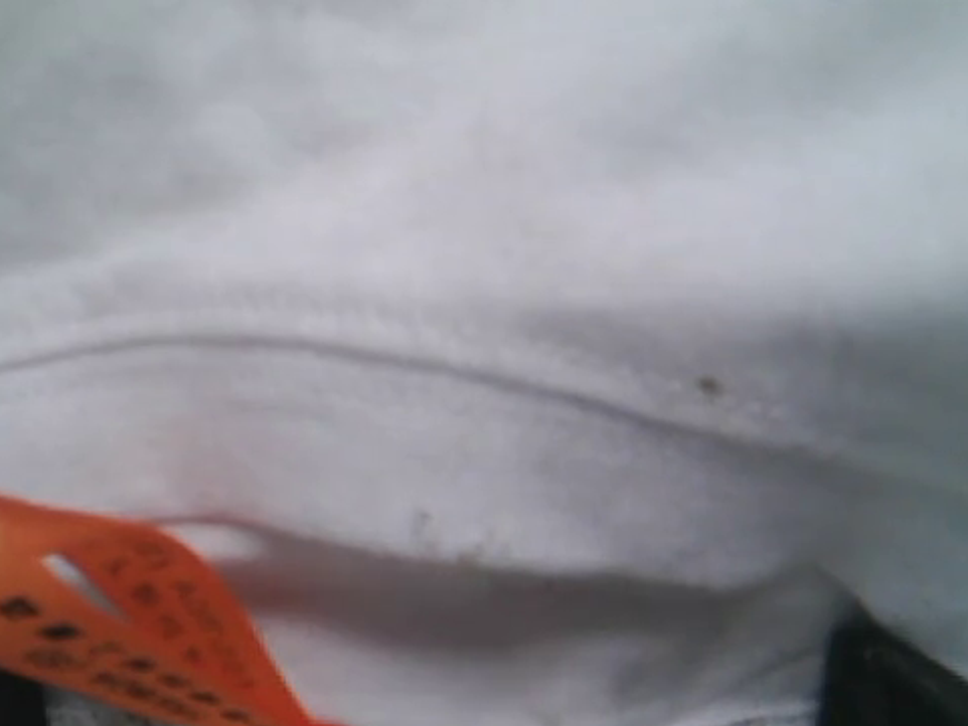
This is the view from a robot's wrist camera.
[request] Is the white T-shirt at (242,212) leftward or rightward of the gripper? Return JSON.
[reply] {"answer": "left"}
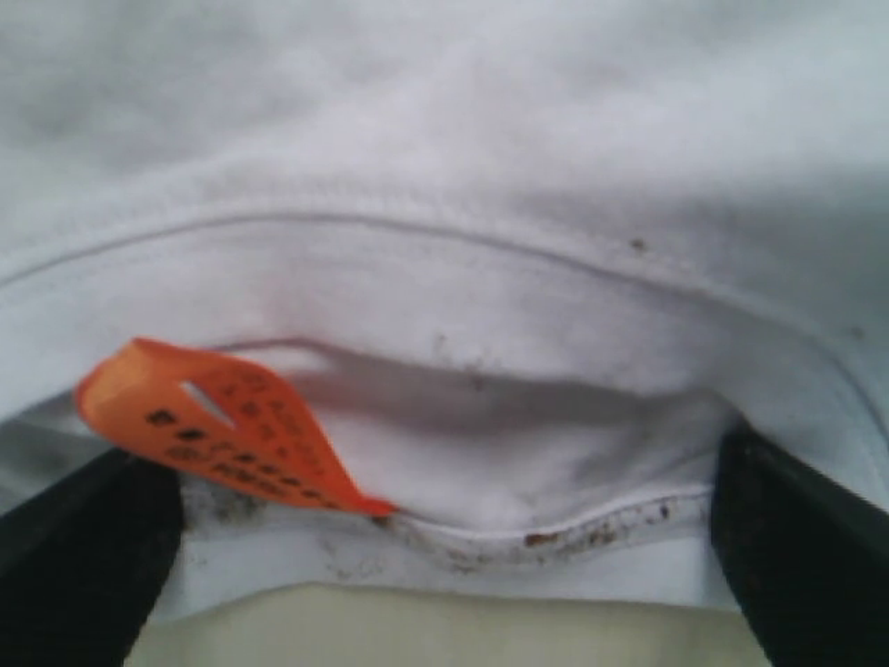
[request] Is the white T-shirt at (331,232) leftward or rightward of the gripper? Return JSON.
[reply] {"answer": "left"}
